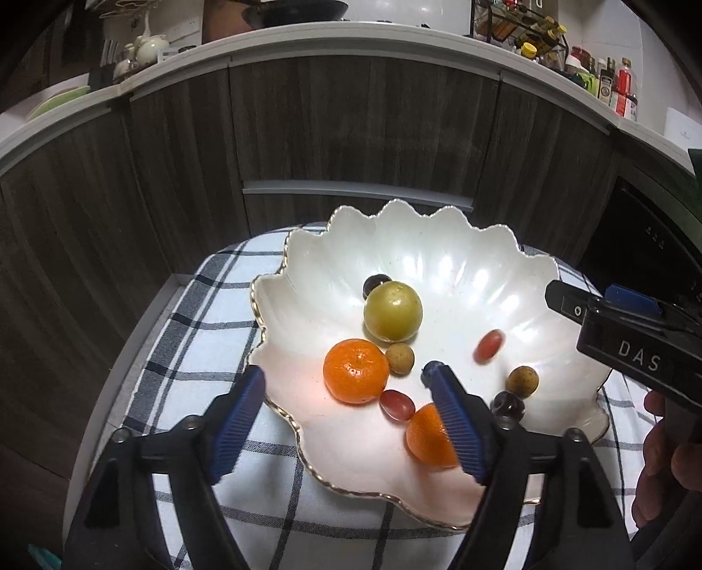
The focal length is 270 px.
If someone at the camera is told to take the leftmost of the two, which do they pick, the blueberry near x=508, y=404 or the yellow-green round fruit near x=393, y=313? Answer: The yellow-green round fruit.
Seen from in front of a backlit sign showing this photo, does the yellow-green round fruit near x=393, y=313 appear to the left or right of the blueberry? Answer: Left.
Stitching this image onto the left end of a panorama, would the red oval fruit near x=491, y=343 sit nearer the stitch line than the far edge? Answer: Yes.
